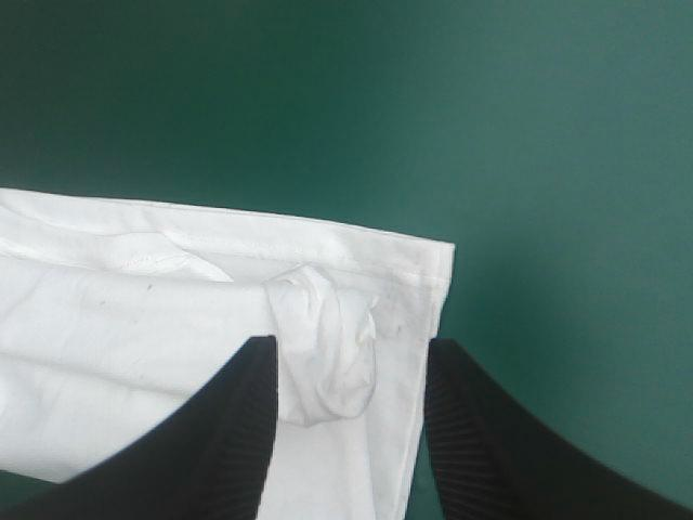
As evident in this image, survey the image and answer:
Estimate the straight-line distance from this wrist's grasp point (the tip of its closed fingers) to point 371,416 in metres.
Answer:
0.12

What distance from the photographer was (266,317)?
22.1 cm

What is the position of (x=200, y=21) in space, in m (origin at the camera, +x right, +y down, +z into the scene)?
(-0.075, -0.110, 0.278)

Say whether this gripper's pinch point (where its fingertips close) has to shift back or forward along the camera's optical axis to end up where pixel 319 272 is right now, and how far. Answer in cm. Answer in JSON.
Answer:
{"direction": "forward", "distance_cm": 11.5}

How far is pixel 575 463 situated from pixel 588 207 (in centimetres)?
17.4

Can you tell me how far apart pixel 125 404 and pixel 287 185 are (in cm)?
12.2

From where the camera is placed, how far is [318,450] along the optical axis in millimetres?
246

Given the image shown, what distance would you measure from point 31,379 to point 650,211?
0.29 meters

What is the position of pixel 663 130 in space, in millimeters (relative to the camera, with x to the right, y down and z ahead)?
(129, -42, 220)

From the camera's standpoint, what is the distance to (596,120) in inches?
8.93

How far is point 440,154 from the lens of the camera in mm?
244

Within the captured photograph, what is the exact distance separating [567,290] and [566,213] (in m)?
0.03

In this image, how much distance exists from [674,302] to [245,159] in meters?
0.20

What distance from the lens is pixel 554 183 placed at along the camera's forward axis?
0.756 ft

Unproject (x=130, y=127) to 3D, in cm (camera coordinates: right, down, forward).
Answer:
(-11.5, -5.8, 28.9)

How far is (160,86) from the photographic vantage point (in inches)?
11.21

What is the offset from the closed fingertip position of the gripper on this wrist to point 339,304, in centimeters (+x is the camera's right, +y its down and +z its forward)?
(-0.4, -0.2, 10.6)

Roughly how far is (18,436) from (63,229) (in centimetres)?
10.4

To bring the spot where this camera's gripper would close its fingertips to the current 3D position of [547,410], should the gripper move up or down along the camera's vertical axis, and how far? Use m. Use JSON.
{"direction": "down", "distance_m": 0.042}

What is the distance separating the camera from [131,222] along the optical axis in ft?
0.92

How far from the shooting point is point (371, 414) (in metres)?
0.24

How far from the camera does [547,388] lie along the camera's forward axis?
229mm
